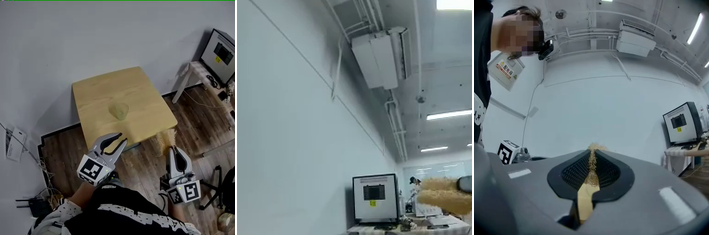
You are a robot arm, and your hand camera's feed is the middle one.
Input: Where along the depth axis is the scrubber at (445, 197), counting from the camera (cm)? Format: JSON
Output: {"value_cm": 14.2}
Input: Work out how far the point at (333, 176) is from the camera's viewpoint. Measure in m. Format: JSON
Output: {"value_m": 1.174}
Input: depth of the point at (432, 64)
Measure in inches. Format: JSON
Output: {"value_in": 110.2}
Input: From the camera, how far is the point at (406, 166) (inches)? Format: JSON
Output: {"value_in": 215.5}
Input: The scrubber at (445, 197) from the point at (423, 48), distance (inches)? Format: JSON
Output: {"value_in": 120.2}
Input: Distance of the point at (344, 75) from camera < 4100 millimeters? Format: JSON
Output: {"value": true}
